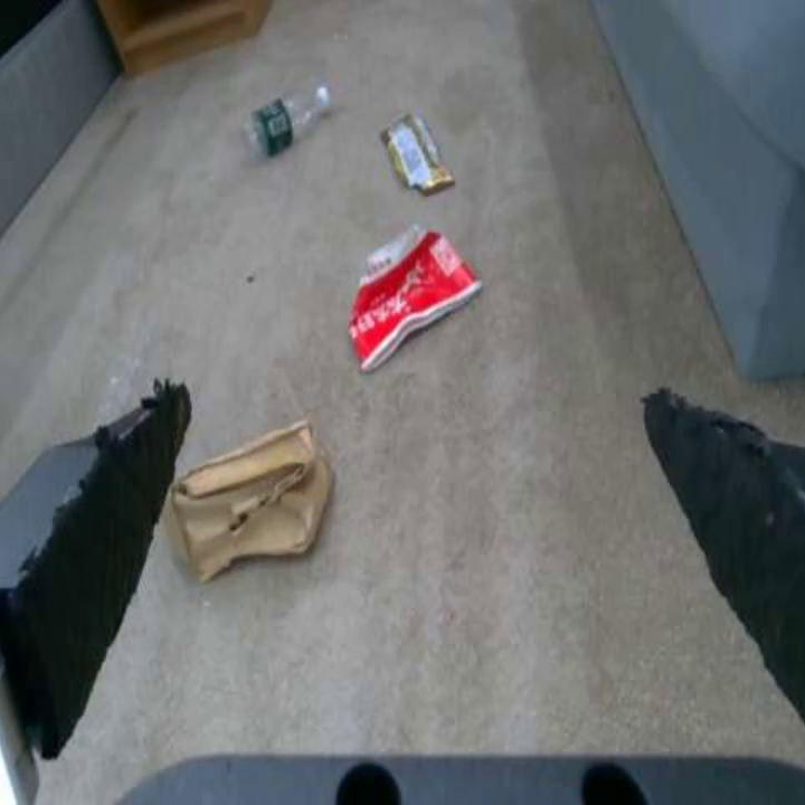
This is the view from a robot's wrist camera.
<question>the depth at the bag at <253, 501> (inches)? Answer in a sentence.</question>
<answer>The distance between the lens and the bag at <253, 501> is 20.3 in.</answer>
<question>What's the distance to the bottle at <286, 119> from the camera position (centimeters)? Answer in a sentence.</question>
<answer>The bottle at <286, 119> has a depth from the camera of 100.8 cm.</answer>
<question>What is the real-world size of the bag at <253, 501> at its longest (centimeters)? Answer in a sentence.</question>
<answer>At its longest, the bag at <253, 501> measures roughly 15.9 cm.</answer>
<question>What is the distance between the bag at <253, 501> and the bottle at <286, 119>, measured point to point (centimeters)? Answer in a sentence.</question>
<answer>The vector from the bag at <253, 501> to the bottle at <286, 119> has a length of 68.1 cm.</answer>
